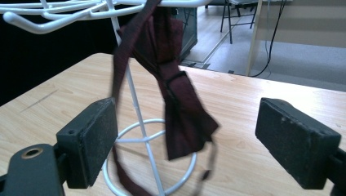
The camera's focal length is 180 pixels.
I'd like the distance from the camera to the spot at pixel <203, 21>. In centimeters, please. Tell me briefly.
291.7 centimetres or so.
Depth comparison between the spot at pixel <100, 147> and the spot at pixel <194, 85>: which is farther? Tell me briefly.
The spot at pixel <194, 85>, it's more distant.
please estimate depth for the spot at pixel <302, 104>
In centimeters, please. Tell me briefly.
Estimated at 30.7 centimetres.
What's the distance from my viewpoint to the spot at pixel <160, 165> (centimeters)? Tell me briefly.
Its depth is about 24.6 centimetres.
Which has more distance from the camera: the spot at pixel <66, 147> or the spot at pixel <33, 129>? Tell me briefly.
The spot at pixel <33, 129>, I'd say.
